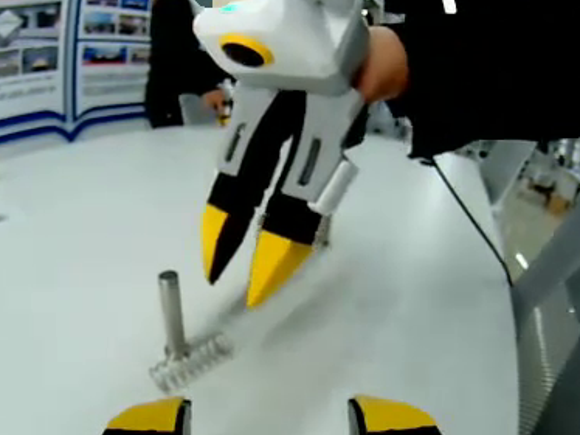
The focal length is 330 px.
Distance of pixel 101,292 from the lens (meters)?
Looking through the camera, pixel 101,292 is about 0.230 m away.

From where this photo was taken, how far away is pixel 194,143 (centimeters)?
The camera sees pixel 194,143 at a depth of 89.5 cm.

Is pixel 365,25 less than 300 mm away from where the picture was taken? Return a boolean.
True

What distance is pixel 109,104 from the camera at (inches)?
The z-distance from the camera to pixel 109,104 is 80.0 in.

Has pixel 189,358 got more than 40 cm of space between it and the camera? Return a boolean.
False

